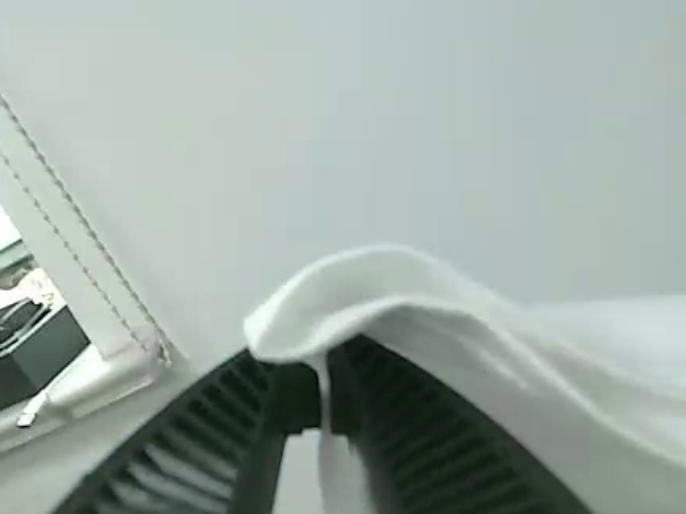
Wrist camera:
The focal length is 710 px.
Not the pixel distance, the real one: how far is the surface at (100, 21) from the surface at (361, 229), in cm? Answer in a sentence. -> distance from the surface at (100, 21) to the surface at (361, 229) is roughly 25.7cm
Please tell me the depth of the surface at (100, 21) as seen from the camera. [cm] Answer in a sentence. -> The range from the camera to the surface at (100, 21) is 53.6cm.
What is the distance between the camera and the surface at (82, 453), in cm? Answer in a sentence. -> In this image, the depth of the surface at (82, 453) is roughly 68.8cm.
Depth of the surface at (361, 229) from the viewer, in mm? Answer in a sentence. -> The range from the camera to the surface at (361, 229) is 580mm.
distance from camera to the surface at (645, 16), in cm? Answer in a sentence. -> Looking through the camera, the surface at (645, 16) is about 50.7cm away.
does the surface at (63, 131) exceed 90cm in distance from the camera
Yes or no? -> no
